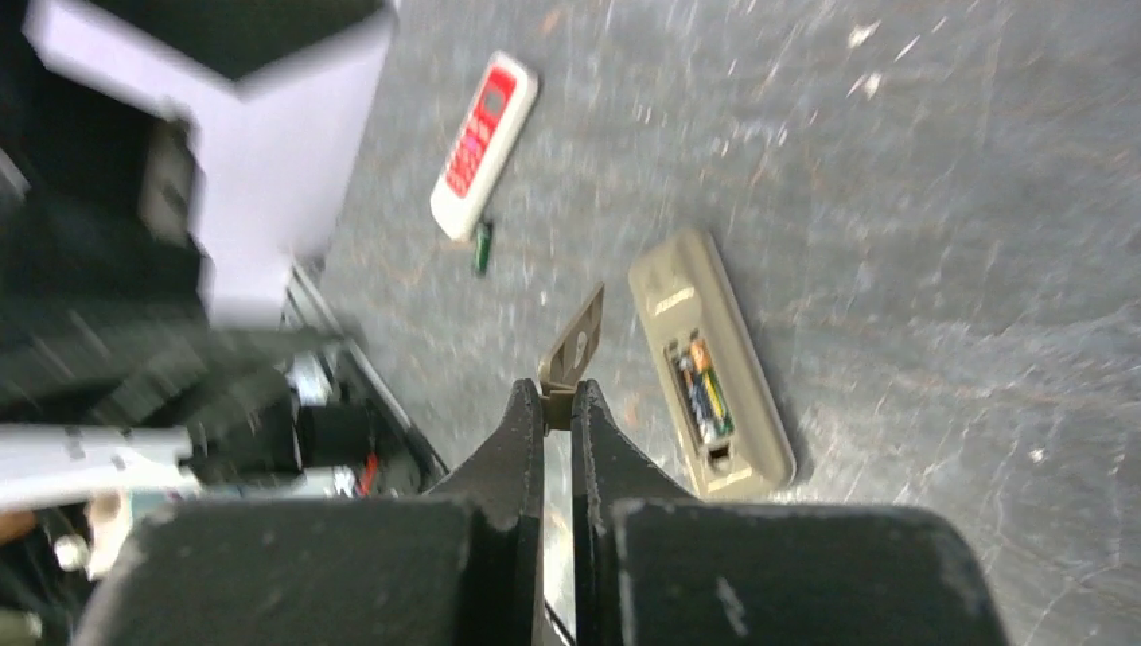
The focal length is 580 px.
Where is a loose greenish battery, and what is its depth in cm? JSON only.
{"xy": [482, 245], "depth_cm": 43.7}
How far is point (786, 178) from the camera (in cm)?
27.4
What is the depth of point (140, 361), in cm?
13.6
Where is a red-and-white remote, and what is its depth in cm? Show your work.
Position in the image: (486, 143)
Edges: (445, 233), (520, 62)
Span in pixels = √((520 - 445)² + (233 - 62)²) = 187 px
True span ≈ 13.8 cm
Distance = focal length · true span / span in pixels = 580 · 13.8 / 187 = 42.8 cm
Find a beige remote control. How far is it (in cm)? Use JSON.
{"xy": [712, 365], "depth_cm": 26.9}
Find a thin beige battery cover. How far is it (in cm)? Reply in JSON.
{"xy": [573, 343], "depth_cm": 16.0}
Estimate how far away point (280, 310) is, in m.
0.752
